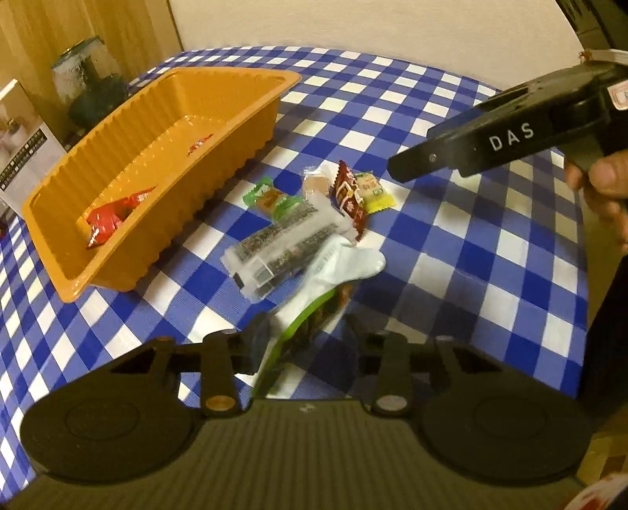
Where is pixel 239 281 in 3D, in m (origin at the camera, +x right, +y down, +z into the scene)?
(-0.043, 0.022, 0.186)

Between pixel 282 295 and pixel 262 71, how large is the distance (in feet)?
0.739

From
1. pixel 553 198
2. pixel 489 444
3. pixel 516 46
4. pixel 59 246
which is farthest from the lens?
pixel 516 46

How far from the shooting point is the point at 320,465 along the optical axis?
42mm

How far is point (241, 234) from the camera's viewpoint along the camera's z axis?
0.226 metres

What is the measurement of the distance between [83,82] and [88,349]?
424mm

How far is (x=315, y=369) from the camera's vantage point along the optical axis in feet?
0.538

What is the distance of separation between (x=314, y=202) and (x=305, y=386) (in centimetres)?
12.7

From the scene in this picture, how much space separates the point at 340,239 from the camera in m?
0.166

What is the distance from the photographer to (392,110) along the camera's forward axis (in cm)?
30.2

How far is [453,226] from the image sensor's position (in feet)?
0.678

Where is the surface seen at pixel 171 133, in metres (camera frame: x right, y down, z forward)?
(-0.174, -0.147, 0.329)

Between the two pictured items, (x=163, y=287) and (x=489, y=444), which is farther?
(x=163, y=287)

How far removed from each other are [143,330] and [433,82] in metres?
0.450

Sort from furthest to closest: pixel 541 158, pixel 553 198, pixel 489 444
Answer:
1. pixel 541 158
2. pixel 553 198
3. pixel 489 444

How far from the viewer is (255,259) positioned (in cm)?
18.9

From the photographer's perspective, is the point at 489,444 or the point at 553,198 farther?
the point at 553,198

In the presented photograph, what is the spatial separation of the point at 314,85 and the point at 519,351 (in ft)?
1.243

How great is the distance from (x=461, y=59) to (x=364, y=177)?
1.030 ft

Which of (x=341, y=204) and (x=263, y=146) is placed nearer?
(x=341, y=204)

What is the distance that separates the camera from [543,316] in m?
0.155

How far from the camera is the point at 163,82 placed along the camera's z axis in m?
0.306

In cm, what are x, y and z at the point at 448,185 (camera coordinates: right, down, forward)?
(12.3, -5.4, 23.0)
